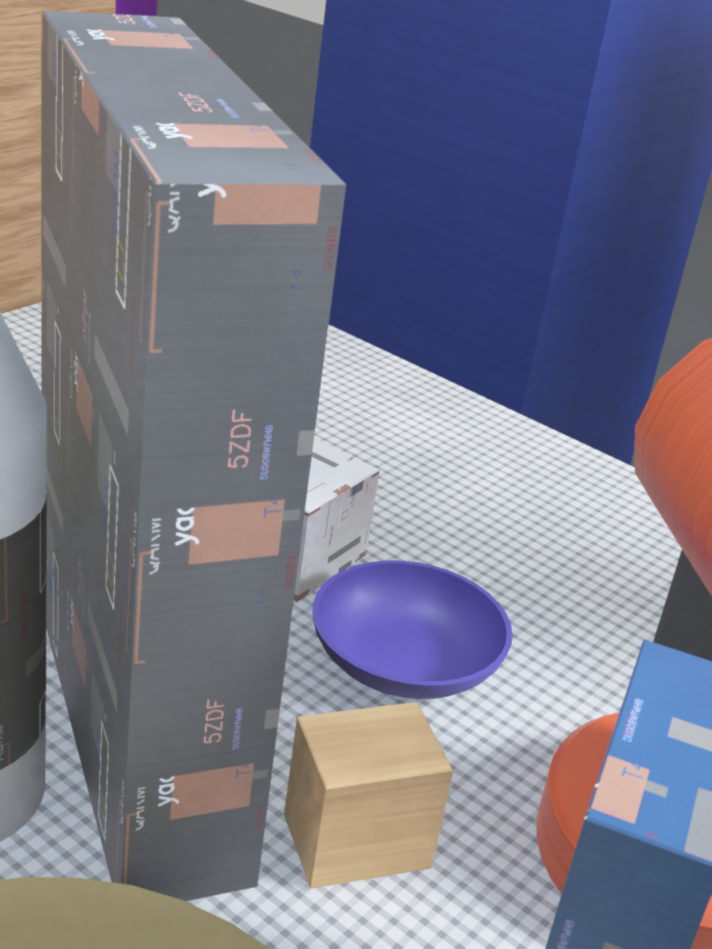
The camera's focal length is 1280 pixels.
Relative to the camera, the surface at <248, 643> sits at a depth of 45 centimetres.
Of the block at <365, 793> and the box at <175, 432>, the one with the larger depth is the block.
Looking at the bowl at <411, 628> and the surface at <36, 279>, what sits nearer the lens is the bowl at <411, 628>.
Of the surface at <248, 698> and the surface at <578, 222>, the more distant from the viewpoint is the surface at <578, 222>.
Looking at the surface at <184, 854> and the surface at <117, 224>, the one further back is the surface at <184, 854>.
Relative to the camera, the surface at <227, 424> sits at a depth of 40 centimetres.
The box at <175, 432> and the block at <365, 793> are 19 centimetres apart.
